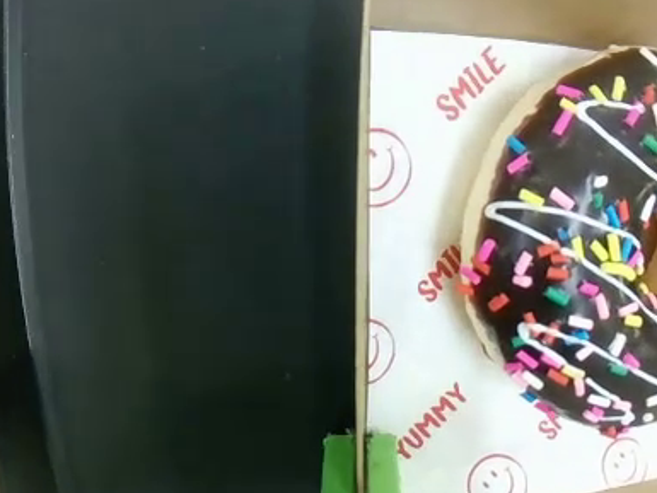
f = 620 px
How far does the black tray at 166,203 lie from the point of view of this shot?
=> 5.2in.
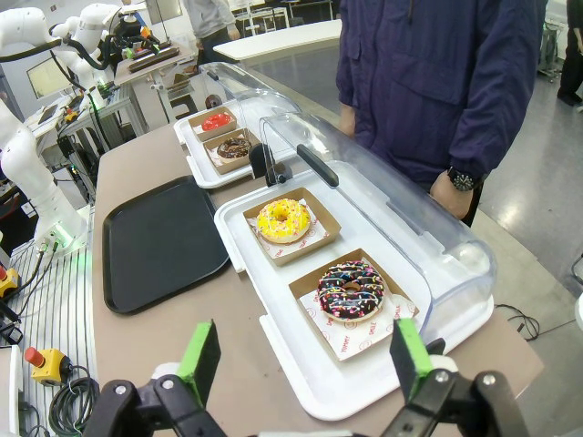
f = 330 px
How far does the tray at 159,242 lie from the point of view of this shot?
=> 27.2in.
